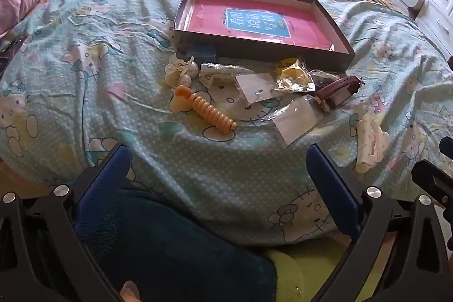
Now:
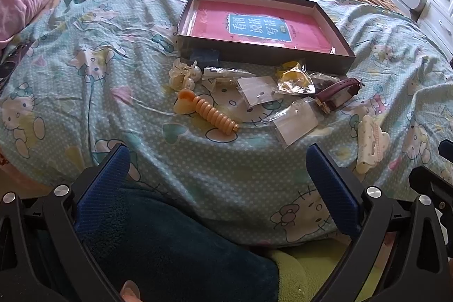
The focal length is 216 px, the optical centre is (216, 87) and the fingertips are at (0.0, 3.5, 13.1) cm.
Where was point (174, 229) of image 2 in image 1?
[170, 231]
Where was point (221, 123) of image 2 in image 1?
[219, 121]
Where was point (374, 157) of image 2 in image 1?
[374, 158]
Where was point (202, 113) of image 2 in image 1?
[199, 110]
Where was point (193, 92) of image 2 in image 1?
[189, 89]
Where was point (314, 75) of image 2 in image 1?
[314, 73]
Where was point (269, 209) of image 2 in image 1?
[266, 210]
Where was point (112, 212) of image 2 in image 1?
[107, 215]
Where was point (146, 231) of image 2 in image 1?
[140, 233]
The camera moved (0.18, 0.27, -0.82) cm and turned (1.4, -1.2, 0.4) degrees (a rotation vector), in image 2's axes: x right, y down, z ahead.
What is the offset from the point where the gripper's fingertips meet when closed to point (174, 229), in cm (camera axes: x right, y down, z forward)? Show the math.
Same point in image 1: (170, 231)
Lens distortion: too large to triangulate
Depth by eye ≈ 16.7 cm
Right of the camera ≈ -3.9 cm
Down from the camera ≈ 13.2 cm
From the fingertips = (right, down, depth) - fingertips = (-3.9, 13.2, 16.7) - (0.0, 3.5, 13.1) = (-3.9, 9.7, 3.6) cm
Would the fingertips close on that exact spot? no
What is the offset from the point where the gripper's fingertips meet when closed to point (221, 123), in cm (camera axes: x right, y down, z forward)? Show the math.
Same point in image 1: (219, 121)
Lens distortion: small
Corrected for the turn = (219, 121) rotated by (-1.4, 1.2, -0.4) degrees = (224, 126)
Shift in x = 224 - 221 = 3 px, too small to triangulate
Depth by eye ≈ 24.6 cm
Right of the camera = (x - centre x) * depth / focal length = (221 - 216) * 24.6 / 216 = 0.6 cm
Down from the camera = (y - centre y) * depth / focal length = (123 - 87) * 24.6 / 216 = 4.1 cm
From the fingertips = (right, down, depth) - fingertips = (0.6, 4.1, 24.6) - (0.0, 3.5, 13.1) = (0.6, 0.6, 11.5) cm
Would the fingertips close on that exact spot? no
